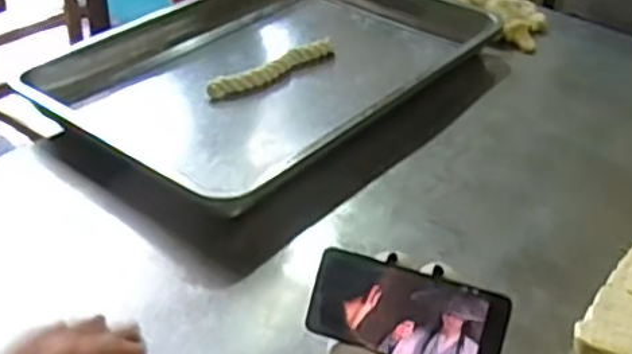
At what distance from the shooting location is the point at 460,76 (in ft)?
3.612

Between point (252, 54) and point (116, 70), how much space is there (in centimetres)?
21.2

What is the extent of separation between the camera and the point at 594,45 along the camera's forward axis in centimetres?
128.4

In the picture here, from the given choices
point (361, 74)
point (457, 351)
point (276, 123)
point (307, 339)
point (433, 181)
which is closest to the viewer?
point (457, 351)

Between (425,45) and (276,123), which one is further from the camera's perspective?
(425,45)

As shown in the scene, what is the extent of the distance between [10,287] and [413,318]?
0.472 meters

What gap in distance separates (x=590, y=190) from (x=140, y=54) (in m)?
0.673

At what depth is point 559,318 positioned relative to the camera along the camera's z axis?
71.4 centimetres

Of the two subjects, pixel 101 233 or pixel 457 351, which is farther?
pixel 101 233

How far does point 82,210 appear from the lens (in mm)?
937

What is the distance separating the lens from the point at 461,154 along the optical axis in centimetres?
94.0

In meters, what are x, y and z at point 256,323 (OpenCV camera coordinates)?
(-0.056, 0.138, 0.709)

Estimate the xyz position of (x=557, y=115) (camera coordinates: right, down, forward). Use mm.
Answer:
(317, -82, 978)

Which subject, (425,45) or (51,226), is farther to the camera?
(425,45)

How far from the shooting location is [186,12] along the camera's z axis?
4.007 ft

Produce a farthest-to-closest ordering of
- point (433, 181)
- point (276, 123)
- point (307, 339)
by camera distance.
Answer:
point (276, 123)
point (433, 181)
point (307, 339)

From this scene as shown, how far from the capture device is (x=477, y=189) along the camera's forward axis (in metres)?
0.883

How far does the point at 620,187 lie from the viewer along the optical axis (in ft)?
2.830

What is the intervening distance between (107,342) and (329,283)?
7.52 inches

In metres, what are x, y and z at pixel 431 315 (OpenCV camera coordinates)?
(0.097, 0.116, 0.629)

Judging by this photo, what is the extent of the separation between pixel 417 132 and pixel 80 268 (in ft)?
1.490

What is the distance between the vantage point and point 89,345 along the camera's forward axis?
1.957 ft

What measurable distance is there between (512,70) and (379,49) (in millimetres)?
205
